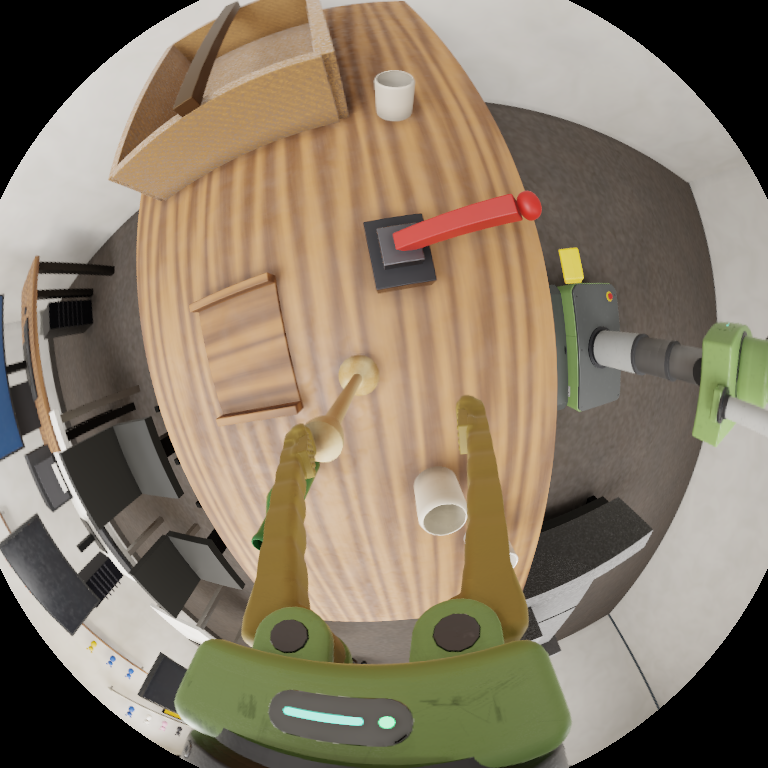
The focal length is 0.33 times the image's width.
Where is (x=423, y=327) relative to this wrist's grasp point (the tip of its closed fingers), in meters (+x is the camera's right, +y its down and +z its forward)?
(0.064, -0.120, 0.234)

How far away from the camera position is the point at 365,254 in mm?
380

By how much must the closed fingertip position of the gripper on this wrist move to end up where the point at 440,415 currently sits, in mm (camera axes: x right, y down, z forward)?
(99, 26, 268)

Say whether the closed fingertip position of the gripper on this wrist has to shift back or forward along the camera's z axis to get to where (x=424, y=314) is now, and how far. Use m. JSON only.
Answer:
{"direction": "forward", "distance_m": 0.229}

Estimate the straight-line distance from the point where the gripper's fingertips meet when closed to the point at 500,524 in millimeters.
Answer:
116

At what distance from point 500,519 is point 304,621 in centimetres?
5.9

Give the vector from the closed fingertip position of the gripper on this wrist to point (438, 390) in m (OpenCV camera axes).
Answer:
(0.092, -0.018, 0.258)

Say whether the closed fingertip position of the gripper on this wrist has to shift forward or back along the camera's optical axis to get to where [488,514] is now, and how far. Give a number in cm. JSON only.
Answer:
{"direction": "back", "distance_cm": 10.4}

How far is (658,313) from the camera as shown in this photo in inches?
40.42

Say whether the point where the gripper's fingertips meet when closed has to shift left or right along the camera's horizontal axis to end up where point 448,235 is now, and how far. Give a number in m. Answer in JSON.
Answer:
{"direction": "right", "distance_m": 0.076}

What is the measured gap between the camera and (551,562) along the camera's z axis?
3.023ft

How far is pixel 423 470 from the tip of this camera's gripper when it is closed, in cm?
33.2

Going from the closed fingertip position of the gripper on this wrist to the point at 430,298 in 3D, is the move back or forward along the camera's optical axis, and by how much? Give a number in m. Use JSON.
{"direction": "forward", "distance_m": 0.223}

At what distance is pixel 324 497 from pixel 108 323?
7.342ft

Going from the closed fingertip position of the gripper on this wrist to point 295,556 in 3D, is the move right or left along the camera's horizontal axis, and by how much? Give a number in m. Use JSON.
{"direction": "left", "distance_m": 0.027}

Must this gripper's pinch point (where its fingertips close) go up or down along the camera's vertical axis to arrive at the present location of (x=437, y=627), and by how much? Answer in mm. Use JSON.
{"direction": "down", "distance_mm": 19}

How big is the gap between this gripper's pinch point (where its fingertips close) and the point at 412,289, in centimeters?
28.9

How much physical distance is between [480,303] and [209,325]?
1.616 feet

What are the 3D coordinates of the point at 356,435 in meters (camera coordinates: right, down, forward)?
(-0.049, 0.092, 0.451)

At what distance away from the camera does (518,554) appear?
20.85 inches
